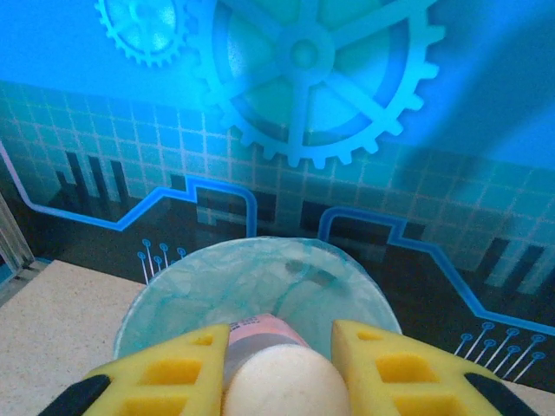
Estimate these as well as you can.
Input: Give the depth of the bin at pixel <199, 286> relative to the camera. Measure in centimeters. Reply in plain English.
Output: Along the camera's viewing axis, the bin at pixel <199, 286> is 39.7 cm out.
Input: How far off is pixel <348, 239> from whoever took this picture in centimeters? Reply in plain English.
Output: The distance from the camera to pixel <348, 239> comes out to 51.7 cm.
Input: What is the direct line distance between pixel <122, 171> and pixel <524, 57> in centimeters? Reply in plain English.
Output: The estimated distance from pixel <524, 57> to pixel <122, 171> is 55.5 cm.
Input: Please determine whether pixel <524, 57> is closer to the camera than pixel <73, 310>. Answer yes or no.
Output: yes
